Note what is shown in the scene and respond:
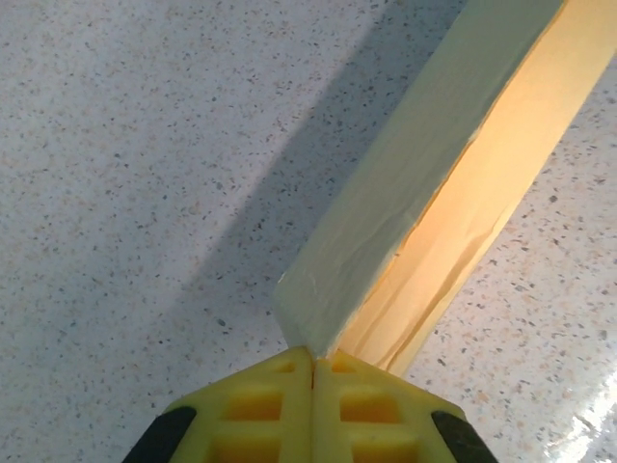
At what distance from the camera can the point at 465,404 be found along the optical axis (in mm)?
187

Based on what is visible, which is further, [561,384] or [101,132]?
[101,132]

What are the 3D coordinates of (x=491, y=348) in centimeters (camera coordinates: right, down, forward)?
(9.3, 6.0, 18.9)

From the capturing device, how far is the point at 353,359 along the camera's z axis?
0.08 m

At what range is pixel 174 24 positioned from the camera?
276mm

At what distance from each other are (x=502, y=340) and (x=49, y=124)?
33.9cm

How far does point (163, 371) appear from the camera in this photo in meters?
0.23

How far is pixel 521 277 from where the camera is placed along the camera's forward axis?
0.633 feet

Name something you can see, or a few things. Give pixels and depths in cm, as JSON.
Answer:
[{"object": "speckled table", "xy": [145, 145], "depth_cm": 26.0}, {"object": "paper box", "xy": [424, 193], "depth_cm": 9.1}]

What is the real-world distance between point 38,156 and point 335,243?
0.28 meters

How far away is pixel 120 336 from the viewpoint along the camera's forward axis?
0.24 meters

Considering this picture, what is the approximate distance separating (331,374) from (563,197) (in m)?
0.18

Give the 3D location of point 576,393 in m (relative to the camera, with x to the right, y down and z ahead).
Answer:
(0.129, 0.078, 0.178)

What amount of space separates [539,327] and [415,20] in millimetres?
193

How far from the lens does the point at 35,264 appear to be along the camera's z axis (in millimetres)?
261

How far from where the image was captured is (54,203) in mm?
268

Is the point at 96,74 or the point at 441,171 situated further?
the point at 96,74

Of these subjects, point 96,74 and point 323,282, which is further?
point 96,74
